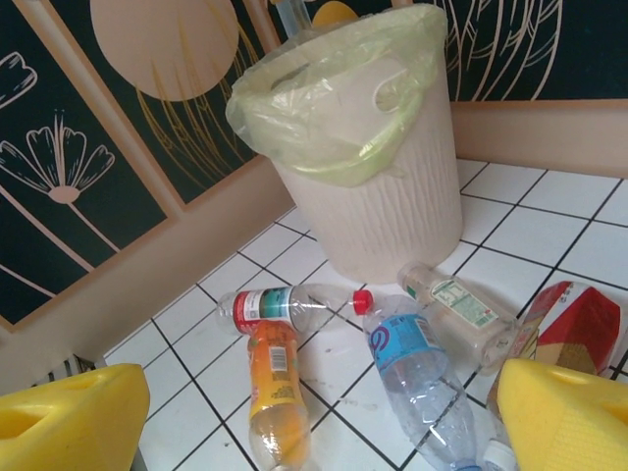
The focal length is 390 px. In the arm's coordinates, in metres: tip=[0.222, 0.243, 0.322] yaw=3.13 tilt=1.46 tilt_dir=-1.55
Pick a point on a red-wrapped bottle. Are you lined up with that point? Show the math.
Red-wrapped bottle: pixel (569, 329)
Spot straight below the gripper: below the picture
Gap right in the picture ≈ 0.143 m
Gap up in the picture ≈ 0.175 m
Picture right, in the arm's axes = (cos(yaw), sin(yaw)) = (cos(3.13), sin(3.13)) = (-1.000, 0.012)
Picture up, in the arm's axes = (-sin(yaw), cos(yaw)) = (-0.012, -1.000)
Move = gap right · picture right + gap up · picture up = 0.143 · (-1.000, 0.012) + 0.175 · (-0.012, -1.000) = (-0.145, -0.173) m
Goal = tip + move = (0.222, 0.243) + (-0.145, -0.173) = (0.077, 0.070) m
Distance to move = √((-0.145)² + (-0.173)²) = 0.226 m
Lined up (within 0.02 m)? 0.226 ≥ 0.02, so no
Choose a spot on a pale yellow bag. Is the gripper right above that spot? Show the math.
Pale yellow bag: pixel (324, 147)
Spot straight below the gripper: below the picture
Gap right in the picture ≈ -0.014 m
Gap up in the picture ≈ 0.335 m
Picture right, in the arm's axes = (cos(yaw), sin(yaw)) = (cos(3.13), sin(3.13)) = (-1.000, 0.012)
Picture up, in the arm's axes = (-sin(yaw), cos(yaw)) = (-0.012, -1.000)
Move = gap right · picture right + gap up · picture up = -0.014 · (-1.000, 0.012) + 0.335 · (-0.012, -1.000) = (0.010, -0.335) m
Goal = tip + move = (0.222, 0.243) + (0.010, -0.335) = (0.232, -0.092) m
Distance to move = √(0.010² + (-0.335)²) = 0.335 m
Lined up (within 0.02 m)? 0.335 ≥ 0.02, so no
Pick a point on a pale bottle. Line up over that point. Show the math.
Pale bottle: pixel (456, 309)
Spot straight below the gripper: below the picture
Gap right in the picture ≈ 0.064 m
Gap up in the picture ≈ 0.239 m
Picture right, in the arm's axes = (cos(yaw), sin(yaw)) = (cos(3.13), sin(3.13)) = (-1.000, 0.012)
Picture up, in the arm's axes = (-sin(yaw), cos(yaw)) = (-0.012, -1.000)
Move = gap right · picture right + gap up · picture up = 0.064 · (-1.000, 0.012) + 0.239 · (-0.012, -1.000) = (-0.067, -0.238) m
Goal = tip + move = (0.222, 0.243) + (-0.067, -0.238) = (0.155, 0.005) m
Distance to move = √((-0.067)² + (-0.238)²) = 0.247 m
Lined up before moving (within 0.02 m)? 0.247 ≥ 0.02, so no
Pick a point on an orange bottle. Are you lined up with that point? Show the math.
Orange bottle: pixel (276, 384)
Spot straight below the gripper: below the picture
Gap right in the picture ≈ -0.139 m
Gap up in the picture ≈ 0.204 m
Picture right, in the arm's axes = (cos(yaw), sin(yaw)) = (cos(3.13), sin(3.13)) = (-1.000, 0.012)
Picture up, in the arm's axes = (-sin(yaw), cos(yaw)) = (-0.012, -1.000)
Move = gap right · picture right + gap up · picture up = -0.139 · (-1.000, 0.012) + 0.204 · (-0.012, -1.000) = (0.137, -0.206) m
Goal = tip + move = (0.222, 0.243) + (0.137, -0.206) = (0.359, 0.037) m
Distance to move = √(0.137² + (-0.206)²) = 0.247 m
Lined up (within 0.02 m)? 0.247 ≥ 0.02, so no
